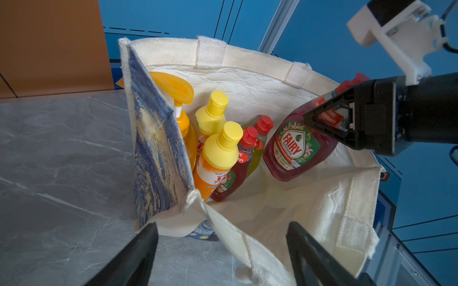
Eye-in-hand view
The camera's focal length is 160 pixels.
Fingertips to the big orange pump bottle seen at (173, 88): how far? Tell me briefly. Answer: The fingertips are 13.6 centimetres from the big orange pump bottle seen at (173, 88).
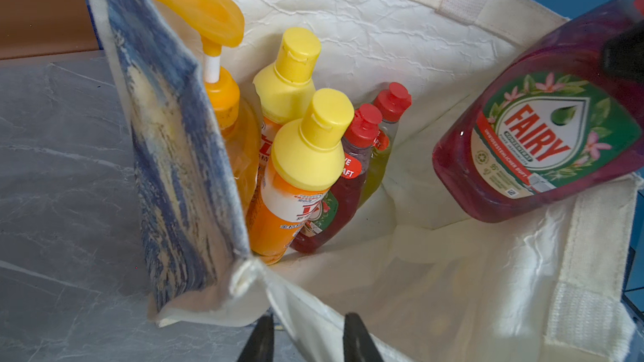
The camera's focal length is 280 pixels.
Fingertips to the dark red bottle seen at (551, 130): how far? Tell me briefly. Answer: The fingertips are 18.7 centimetres from the dark red bottle seen at (551, 130).
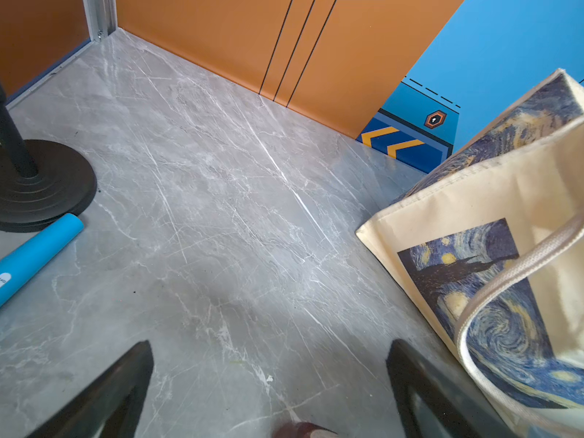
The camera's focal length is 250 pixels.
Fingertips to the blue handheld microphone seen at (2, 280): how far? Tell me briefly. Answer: The fingertips are 26.2 centimetres from the blue handheld microphone seen at (2, 280).
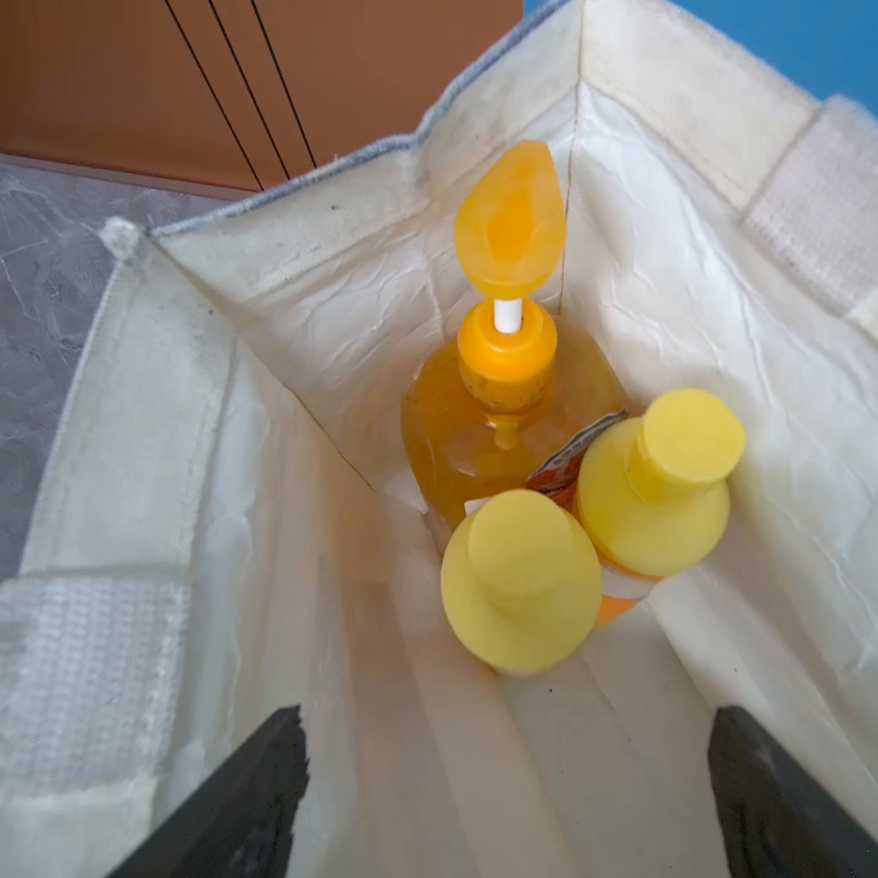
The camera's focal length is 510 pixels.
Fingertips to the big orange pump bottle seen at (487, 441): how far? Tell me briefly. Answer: The fingertips are 11.5 centimetres from the big orange pump bottle seen at (487, 441).
